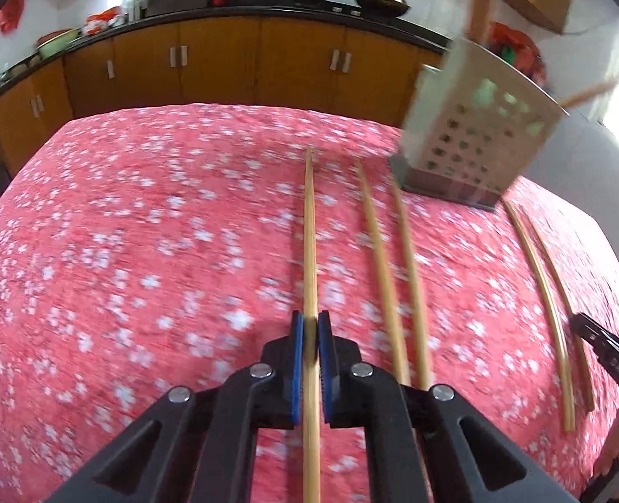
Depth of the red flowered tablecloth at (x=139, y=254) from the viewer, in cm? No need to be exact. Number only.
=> 14
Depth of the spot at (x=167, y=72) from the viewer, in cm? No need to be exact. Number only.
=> 92
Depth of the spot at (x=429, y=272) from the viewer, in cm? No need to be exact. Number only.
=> 17
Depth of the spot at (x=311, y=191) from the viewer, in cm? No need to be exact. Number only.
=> 19
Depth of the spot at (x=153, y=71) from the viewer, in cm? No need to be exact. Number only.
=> 89
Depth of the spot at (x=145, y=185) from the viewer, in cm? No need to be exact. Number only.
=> 17
